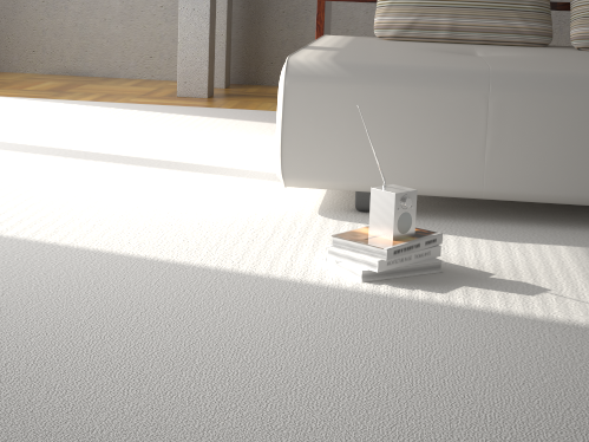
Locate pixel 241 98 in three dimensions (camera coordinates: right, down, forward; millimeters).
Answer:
(-339, -779, 6614)

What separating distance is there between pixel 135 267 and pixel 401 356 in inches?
34.7

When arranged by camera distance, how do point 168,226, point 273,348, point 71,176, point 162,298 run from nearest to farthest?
1. point 273,348
2. point 162,298
3. point 168,226
4. point 71,176

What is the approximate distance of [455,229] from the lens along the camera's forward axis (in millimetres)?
3380

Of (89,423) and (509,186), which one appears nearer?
(89,423)

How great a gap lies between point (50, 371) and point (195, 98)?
455cm

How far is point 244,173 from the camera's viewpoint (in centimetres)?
418

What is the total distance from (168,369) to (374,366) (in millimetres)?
422

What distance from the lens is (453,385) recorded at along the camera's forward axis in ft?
6.90

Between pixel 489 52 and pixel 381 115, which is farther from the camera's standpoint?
pixel 489 52

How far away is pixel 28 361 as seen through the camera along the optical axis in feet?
7.04

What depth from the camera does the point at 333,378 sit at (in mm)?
2117

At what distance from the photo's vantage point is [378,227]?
9.36ft

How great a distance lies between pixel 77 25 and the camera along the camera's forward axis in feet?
24.6

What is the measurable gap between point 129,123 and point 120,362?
335cm

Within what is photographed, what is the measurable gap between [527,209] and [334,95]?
85 centimetres

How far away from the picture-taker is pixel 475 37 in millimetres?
4541

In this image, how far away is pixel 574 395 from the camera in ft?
6.83

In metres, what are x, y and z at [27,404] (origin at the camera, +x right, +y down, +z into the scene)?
(-0.49, 0.33, 1.94)

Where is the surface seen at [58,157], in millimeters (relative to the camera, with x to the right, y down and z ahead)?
(-985, -265, 4351)

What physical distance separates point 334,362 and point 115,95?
15.2ft

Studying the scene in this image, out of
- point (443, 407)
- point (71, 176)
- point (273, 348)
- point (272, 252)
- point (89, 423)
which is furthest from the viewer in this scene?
point (71, 176)

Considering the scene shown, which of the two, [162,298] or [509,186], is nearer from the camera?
[162,298]
